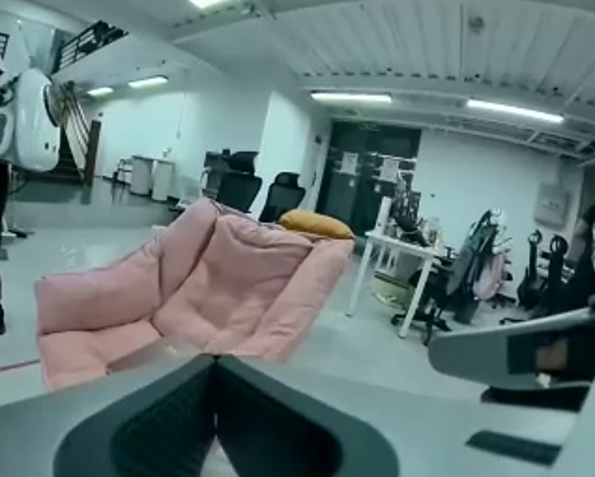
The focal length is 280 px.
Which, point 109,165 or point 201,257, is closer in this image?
point 201,257

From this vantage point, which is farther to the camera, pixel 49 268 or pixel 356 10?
pixel 356 10

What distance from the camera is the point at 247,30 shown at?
3009mm

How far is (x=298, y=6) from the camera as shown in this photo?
2272 mm

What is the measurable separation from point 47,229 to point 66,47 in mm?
4076

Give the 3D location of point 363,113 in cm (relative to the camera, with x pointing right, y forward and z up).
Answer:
(132.0, 515.8, 228.9)

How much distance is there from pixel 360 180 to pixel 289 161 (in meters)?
1.538

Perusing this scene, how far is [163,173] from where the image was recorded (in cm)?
413.2

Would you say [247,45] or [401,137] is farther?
[401,137]

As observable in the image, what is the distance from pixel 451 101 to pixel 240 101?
3.377m

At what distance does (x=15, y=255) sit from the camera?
5.027 ft

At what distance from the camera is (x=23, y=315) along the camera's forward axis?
1.058 meters

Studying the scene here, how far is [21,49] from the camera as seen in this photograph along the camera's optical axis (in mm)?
2428

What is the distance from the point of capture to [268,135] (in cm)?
402.1

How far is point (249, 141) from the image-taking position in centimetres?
398.4

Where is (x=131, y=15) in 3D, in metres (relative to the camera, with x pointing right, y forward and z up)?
(-1.785, 2.378, 2.712)

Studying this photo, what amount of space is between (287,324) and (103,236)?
2.874m

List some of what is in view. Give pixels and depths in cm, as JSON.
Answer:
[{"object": "chair", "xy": [201, 285], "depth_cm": 90.4}]
